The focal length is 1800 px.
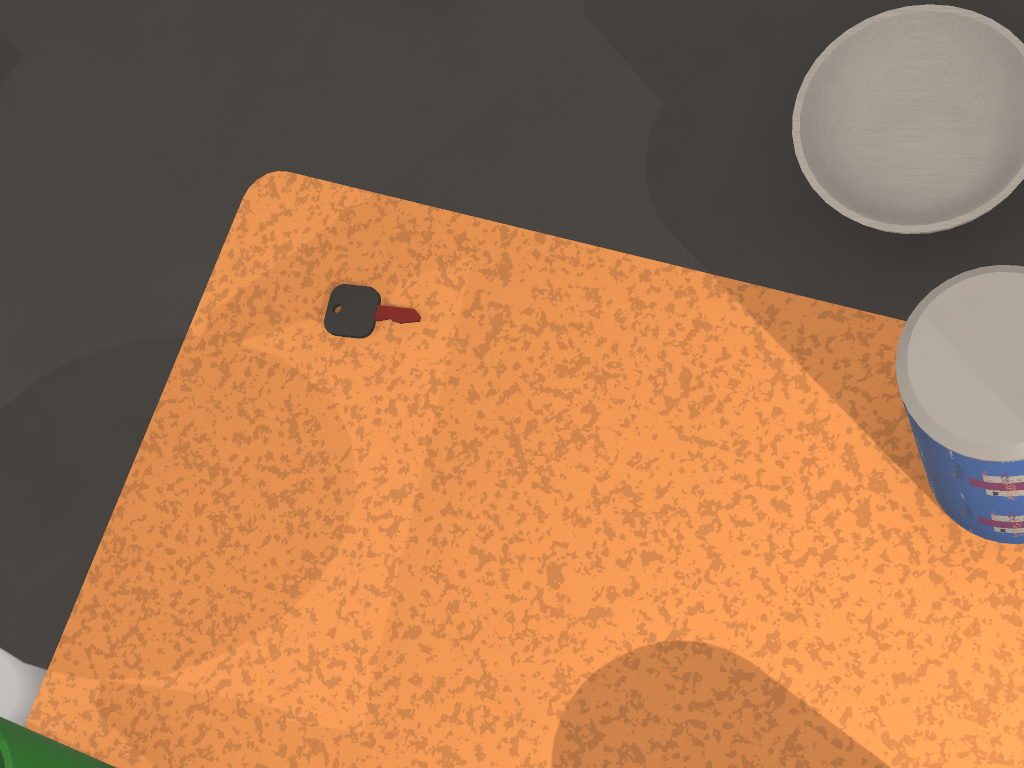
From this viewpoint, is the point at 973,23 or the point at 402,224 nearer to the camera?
the point at 973,23

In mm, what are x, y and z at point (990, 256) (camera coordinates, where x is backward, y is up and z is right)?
(-708, 50, 188)

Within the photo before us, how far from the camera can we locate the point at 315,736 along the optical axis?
28.70 inches

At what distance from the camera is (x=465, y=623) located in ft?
2.379

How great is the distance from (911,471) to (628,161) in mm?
182

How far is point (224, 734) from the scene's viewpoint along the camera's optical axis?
74.1cm

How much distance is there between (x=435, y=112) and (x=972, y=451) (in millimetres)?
331

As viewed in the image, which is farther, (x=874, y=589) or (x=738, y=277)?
(x=738, y=277)

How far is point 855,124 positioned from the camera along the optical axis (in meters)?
0.736

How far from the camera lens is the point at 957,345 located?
57.5 centimetres

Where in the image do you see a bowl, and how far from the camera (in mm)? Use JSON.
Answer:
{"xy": [914, 119], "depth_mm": 731}

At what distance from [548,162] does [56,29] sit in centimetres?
27.2

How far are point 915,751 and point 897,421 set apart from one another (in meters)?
0.126

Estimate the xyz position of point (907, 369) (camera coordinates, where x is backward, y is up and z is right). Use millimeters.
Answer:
(-578, 5, 127)

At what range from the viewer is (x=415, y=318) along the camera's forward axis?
772 millimetres

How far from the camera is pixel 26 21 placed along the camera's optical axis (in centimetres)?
89.1

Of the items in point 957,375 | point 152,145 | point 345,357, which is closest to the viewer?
point 957,375

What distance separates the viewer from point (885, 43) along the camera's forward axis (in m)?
0.729
